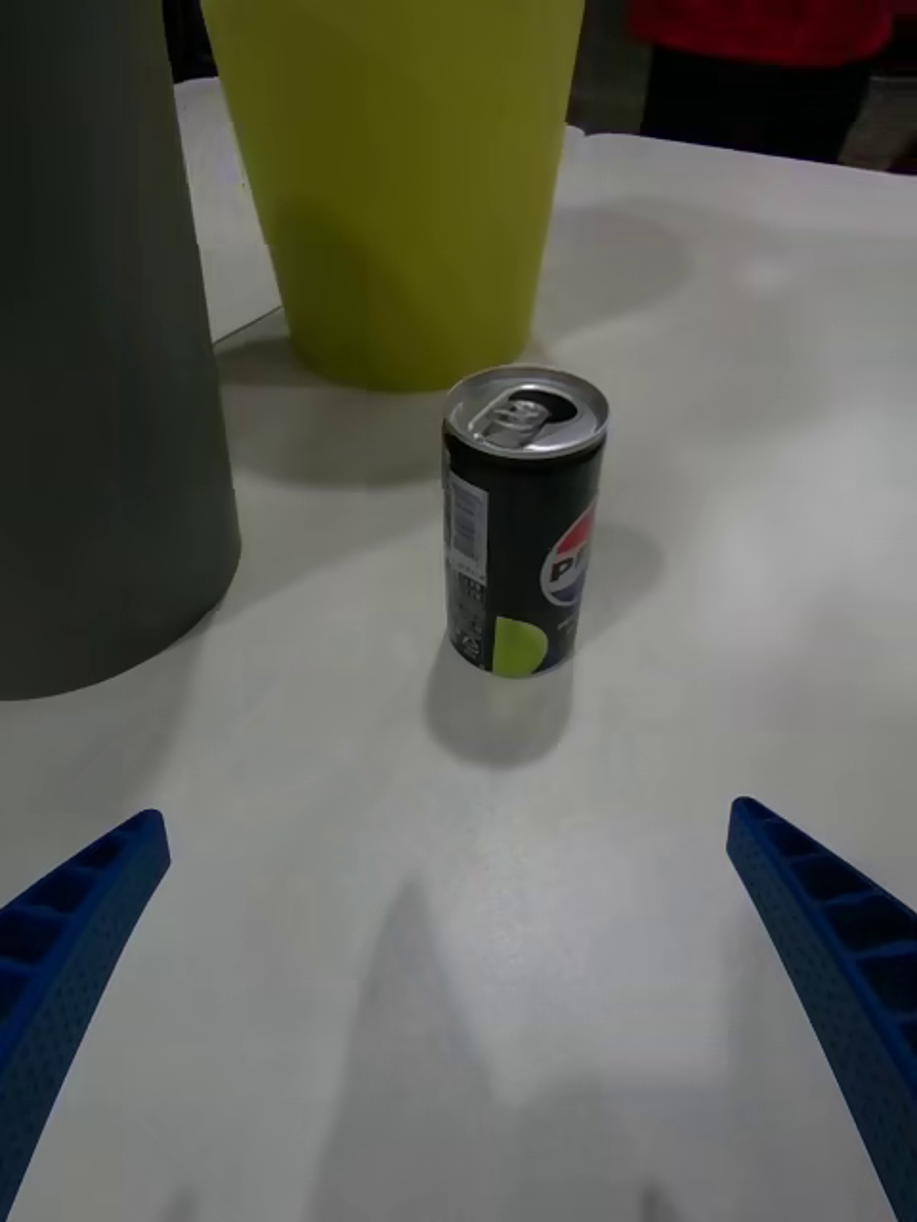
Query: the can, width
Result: 5.0cm
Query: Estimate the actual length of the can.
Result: 11.2cm
